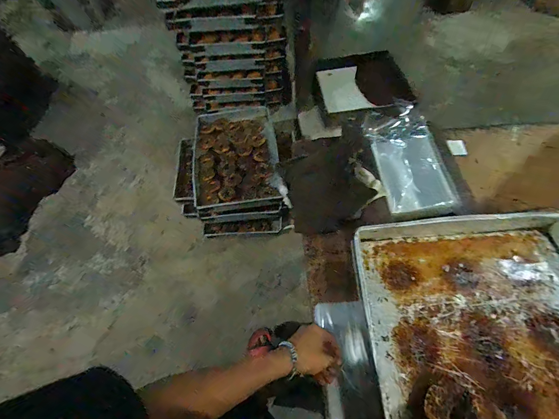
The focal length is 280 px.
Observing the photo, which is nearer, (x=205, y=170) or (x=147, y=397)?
(x=147, y=397)

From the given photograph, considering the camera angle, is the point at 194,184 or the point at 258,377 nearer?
the point at 258,377

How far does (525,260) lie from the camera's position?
1.728 ft

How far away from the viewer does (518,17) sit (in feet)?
6.322

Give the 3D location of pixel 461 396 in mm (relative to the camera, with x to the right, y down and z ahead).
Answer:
(271, 278, 416)

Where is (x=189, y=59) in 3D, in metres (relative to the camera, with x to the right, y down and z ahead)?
(-0.507, -0.841, 1.573)

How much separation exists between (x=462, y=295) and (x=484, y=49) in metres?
2.351

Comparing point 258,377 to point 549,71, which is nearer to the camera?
point 258,377

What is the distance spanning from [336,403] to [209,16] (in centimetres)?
169.2

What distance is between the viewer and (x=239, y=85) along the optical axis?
66.80 inches

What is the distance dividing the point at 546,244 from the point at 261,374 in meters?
0.577

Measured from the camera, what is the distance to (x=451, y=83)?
2.178 metres

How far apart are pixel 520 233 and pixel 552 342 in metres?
0.193

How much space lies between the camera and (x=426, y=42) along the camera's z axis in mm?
2194

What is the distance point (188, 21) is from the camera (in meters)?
1.450

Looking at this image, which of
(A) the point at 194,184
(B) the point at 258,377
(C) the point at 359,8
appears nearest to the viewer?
(B) the point at 258,377

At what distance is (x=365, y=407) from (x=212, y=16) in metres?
1.704

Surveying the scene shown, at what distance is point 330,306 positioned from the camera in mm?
549

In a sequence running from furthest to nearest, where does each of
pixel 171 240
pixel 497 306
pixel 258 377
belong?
pixel 171 240
pixel 497 306
pixel 258 377

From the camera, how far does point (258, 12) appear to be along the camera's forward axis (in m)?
1.342

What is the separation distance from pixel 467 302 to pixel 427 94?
7.263ft

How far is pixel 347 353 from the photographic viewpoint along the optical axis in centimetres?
49.5

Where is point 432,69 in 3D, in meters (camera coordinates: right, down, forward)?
(1.203, -1.099, 2.200)
